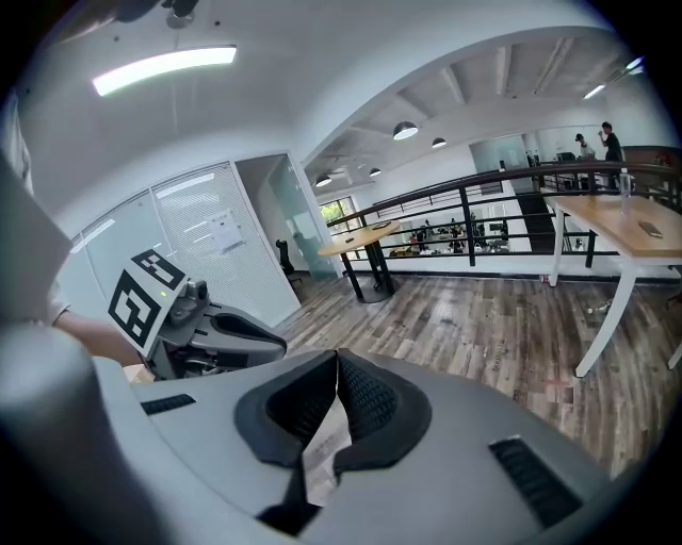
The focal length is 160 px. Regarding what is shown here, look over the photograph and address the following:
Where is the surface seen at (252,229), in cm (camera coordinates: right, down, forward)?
(-117.7, -53.2, 199.0)

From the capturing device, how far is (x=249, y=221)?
1.967 meters

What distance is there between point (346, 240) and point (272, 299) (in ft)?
4.390

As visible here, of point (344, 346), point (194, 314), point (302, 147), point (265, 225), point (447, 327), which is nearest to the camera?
point (194, 314)

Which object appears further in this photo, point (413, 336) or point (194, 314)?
point (413, 336)

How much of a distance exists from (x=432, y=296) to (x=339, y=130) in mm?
2380

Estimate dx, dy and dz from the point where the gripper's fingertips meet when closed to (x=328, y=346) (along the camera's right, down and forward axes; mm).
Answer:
(-92, 687, 1331)

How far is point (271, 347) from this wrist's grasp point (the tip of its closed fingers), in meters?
0.092

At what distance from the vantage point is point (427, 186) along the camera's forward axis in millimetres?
5728

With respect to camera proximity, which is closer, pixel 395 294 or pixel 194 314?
pixel 194 314

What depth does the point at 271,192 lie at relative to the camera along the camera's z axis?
306.5 cm

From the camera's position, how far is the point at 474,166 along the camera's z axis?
13.802 feet

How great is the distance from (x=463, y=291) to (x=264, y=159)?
10.383 feet

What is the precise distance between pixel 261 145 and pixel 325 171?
11.808 feet

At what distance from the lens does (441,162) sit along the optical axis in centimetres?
491.7

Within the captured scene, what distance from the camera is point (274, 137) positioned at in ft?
6.844

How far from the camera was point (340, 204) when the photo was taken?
24.496 ft

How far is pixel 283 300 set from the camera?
2.273 m

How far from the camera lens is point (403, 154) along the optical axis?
18.002 ft

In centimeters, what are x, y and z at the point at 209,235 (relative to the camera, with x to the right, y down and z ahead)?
(-158.7, -40.3, 163.9)

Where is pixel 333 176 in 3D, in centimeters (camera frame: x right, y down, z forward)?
(-20.4, -305.1, 487.3)

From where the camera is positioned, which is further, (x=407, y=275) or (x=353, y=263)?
(x=353, y=263)

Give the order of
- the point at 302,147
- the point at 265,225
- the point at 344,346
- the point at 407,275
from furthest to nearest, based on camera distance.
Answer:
the point at 265,225 > the point at 302,147 > the point at 407,275 > the point at 344,346

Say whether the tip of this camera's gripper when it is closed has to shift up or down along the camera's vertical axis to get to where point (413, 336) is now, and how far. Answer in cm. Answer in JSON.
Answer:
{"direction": "down", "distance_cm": 48.8}

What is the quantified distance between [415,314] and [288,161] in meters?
2.857

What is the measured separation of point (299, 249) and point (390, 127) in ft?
16.662

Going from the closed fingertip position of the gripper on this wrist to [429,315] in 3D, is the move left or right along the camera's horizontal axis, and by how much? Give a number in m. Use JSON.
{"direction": "right", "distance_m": 0.800}
